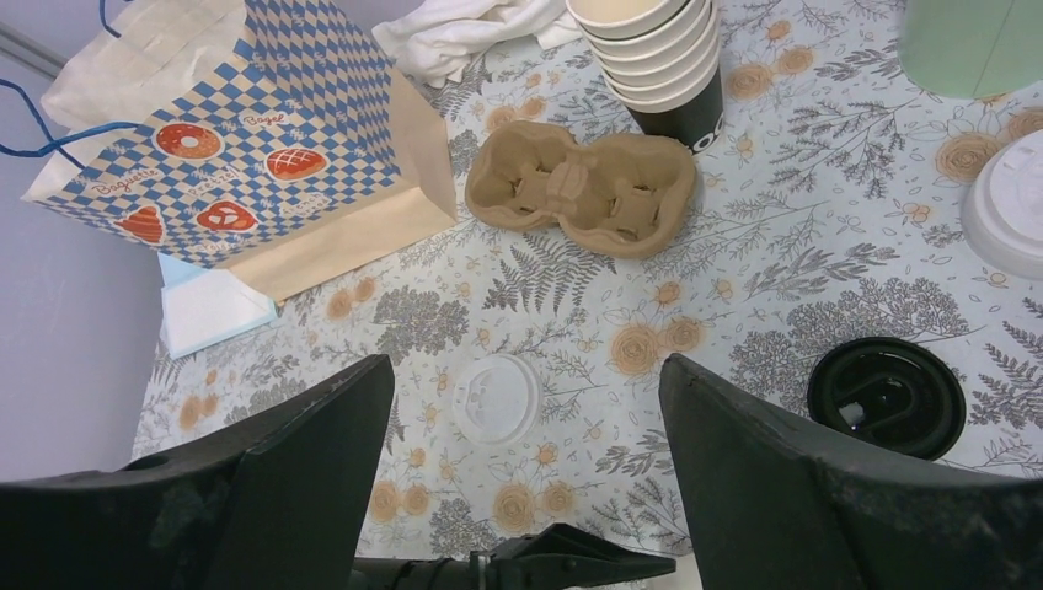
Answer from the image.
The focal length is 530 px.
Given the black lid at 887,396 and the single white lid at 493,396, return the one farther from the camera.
the single white lid
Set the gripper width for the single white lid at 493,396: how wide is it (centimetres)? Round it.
8 centimetres
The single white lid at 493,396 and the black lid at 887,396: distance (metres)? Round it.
0.30 metres
